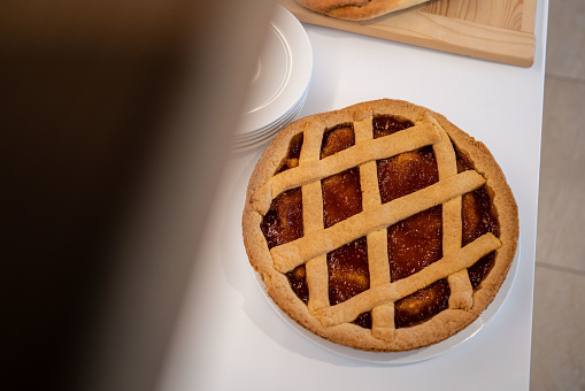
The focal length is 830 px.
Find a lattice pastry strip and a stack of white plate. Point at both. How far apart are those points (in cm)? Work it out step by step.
Lattice pastry strip: at (375, 237), depth ≈ 83.8 cm
Stack of white plate: at (276, 82), depth ≈ 87.3 cm
Gap across the image ≈ 19.0 cm
Depth gap = 87.3 − 83.8 = 3.5 cm
Total distance = √(gap across the image² + depth gap²) = √(19.0² + 3.5²) = 19.3 cm
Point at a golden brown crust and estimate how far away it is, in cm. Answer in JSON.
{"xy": [380, 290], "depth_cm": 82.1}
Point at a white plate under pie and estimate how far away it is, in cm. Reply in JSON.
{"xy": [412, 353], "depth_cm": 83.9}
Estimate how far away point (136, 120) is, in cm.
37.6
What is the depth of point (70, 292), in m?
0.373
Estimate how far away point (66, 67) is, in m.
0.375
